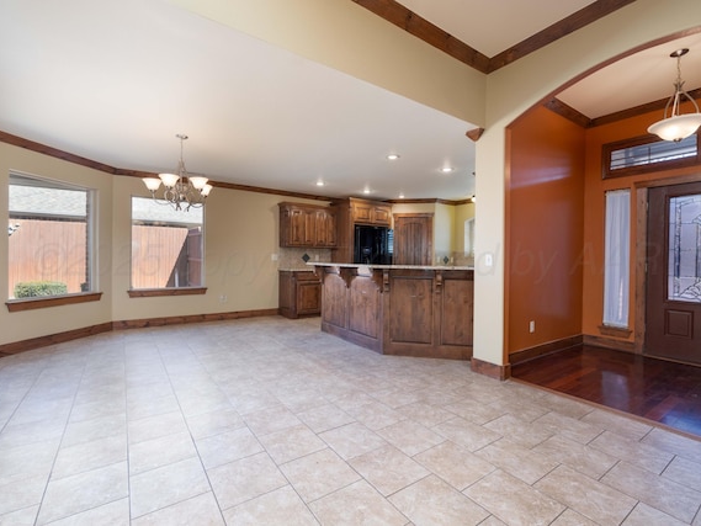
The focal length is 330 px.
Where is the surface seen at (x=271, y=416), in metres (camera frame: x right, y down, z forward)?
(-0.59, 1.15, 2.48)

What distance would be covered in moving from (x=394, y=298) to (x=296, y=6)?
3015mm

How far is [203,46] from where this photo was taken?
218 cm

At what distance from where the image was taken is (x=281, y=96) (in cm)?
287

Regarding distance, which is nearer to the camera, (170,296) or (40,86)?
(40,86)

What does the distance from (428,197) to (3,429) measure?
7.64 meters

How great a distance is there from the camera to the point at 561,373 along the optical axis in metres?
3.44

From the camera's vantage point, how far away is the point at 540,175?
12.8 ft

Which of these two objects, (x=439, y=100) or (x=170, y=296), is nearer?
(x=439, y=100)

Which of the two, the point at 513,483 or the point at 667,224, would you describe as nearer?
the point at 513,483

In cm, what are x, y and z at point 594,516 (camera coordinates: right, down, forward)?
(112, 117, 155)

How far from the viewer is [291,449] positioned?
81.6 inches

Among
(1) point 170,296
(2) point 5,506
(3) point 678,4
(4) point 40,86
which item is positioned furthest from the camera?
(1) point 170,296

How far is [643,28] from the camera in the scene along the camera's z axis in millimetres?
2359

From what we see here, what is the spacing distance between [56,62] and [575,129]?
217 inches

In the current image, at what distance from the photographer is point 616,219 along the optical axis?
170 inches

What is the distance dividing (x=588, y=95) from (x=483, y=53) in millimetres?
1539

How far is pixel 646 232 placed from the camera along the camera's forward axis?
408 cm

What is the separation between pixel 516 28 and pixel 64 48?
3.41m

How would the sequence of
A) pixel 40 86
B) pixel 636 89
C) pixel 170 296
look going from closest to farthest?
pixel 40 86
pixel 636 89
pixel 170 296

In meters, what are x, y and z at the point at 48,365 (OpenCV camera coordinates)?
(-3.29, 1.11, 3.59)

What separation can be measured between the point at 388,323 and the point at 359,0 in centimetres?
319

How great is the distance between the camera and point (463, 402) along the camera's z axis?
2.77 m
